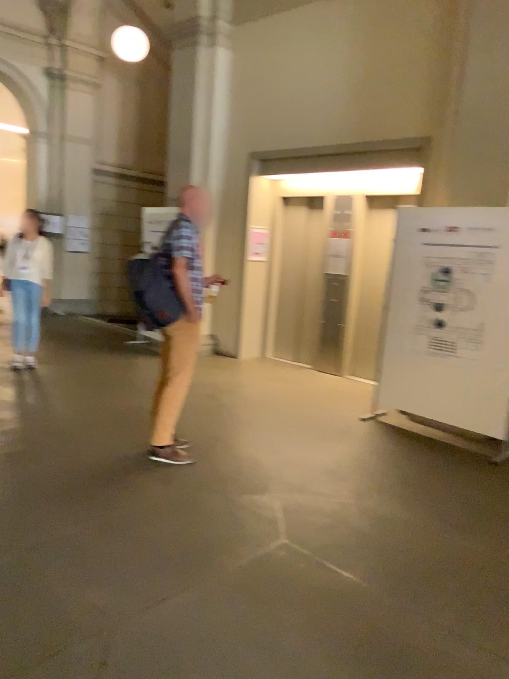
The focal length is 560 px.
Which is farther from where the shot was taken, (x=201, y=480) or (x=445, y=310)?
(x=445, y=310)

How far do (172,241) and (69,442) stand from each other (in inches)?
64.2

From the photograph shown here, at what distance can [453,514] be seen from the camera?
11.0ft

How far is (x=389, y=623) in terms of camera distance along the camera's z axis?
2.31 metres

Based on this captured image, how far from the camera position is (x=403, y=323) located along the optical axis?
4953mm

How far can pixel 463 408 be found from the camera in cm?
464

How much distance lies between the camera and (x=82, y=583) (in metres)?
2.42

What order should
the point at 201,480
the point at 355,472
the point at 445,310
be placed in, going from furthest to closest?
the point at 445,310 → the point at 355,472 → the point at 201,480

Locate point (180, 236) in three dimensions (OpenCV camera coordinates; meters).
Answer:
(-0.49, -0.66, 3.66)

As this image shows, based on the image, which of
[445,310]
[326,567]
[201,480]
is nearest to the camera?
[326,567]

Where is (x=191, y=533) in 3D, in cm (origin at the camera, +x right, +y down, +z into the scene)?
(-34, 101, 291)

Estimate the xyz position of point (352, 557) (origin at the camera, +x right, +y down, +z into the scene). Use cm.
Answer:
(48, 109, 280)

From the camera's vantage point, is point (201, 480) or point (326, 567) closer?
point (326, 567)

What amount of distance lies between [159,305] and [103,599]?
181 centimetres

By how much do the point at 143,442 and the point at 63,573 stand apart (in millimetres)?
1685

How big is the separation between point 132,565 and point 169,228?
2080 millimetres

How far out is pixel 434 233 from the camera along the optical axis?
15.6 ft

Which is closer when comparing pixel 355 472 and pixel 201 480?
pixel 201 480

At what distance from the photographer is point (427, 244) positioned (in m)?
4.84

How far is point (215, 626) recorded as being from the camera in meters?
2.22

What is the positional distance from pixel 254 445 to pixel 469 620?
2141 mm

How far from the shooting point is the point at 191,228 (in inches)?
147

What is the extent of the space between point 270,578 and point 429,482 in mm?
1656
